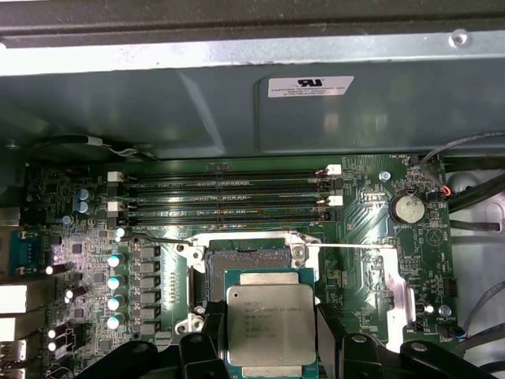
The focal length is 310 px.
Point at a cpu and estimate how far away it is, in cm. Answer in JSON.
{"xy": [271, 320], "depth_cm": 14.7}
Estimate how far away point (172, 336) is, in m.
0.215
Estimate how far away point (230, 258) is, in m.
0.216
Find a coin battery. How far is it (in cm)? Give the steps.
Pixel: (408, 208)
Edges: (389, 208), (424, 208)
Size in pixels = 424 - 389 = 35 px
Actual size: about 2.4 cm
Distance = focal length * actual size / size in pixels = 310 * 2.4 / 35 = 21.3 cm
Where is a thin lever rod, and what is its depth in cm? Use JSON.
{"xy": [162, 240], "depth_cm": 21.8}
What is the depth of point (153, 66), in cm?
7.7
